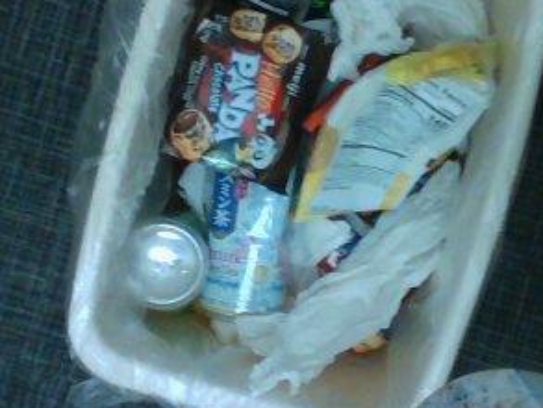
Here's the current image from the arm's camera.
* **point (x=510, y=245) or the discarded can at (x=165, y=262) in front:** discarded can at (x=165, y=262)
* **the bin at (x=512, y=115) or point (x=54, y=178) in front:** bin at (x=512, y=115)
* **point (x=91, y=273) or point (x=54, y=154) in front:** point (x=91, y=273)
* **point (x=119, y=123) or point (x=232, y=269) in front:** point (x=119, y=123)
